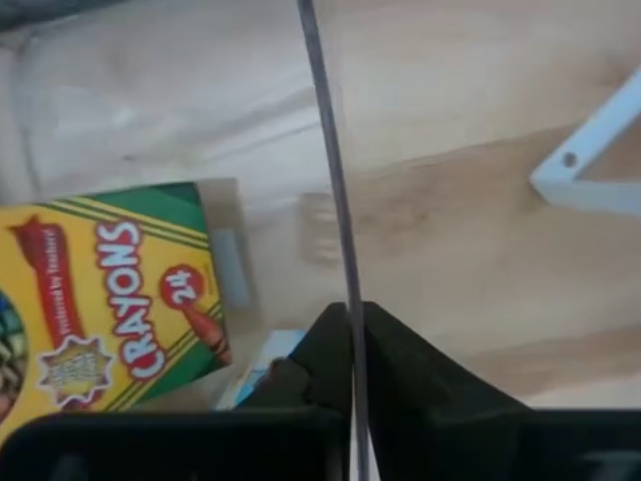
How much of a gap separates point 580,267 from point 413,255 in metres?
0.084

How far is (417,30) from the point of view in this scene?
0.641ft

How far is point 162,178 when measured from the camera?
0.203 meters

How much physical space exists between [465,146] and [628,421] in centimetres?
18.3

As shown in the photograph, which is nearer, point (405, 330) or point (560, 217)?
point (405, 330)

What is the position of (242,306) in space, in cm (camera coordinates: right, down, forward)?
(-3.8, 3.2, 21.2)

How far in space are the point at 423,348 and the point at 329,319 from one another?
22 millimetres

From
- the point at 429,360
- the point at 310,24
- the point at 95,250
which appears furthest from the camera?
the point at 310,24

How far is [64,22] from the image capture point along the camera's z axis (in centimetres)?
19.1

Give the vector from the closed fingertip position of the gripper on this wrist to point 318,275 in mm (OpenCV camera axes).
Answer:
(-10, -3, 102)

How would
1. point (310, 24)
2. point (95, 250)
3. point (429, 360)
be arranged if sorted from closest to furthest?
point (429, 360), point (95, 250), point (310, 24)

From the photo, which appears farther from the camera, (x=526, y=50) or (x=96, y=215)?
(x=526, y=50)

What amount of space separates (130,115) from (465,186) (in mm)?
160

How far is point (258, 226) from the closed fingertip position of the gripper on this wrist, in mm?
108

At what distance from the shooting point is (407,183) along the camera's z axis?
0.205 metres

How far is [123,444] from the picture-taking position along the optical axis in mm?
35

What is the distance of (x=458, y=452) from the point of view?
0.158 feet

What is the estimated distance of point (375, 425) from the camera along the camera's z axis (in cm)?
8.4

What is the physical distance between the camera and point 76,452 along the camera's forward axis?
0.035 m

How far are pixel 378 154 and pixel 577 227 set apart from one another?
0.104 meters

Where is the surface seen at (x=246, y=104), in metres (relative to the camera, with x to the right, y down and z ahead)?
(-0.034, -0.062, 0.199)

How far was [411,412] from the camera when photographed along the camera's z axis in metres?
0.063

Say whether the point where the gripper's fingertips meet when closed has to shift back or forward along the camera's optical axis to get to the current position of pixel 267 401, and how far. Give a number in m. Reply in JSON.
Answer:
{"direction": "back", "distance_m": 0.050}

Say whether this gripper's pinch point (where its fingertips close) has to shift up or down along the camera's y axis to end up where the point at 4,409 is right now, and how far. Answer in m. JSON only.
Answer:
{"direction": "down", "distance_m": 0.032}

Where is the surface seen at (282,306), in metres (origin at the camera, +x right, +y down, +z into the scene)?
(-0.019, 0.032, 0.213)

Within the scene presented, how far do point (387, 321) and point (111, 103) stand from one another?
0.564 feet
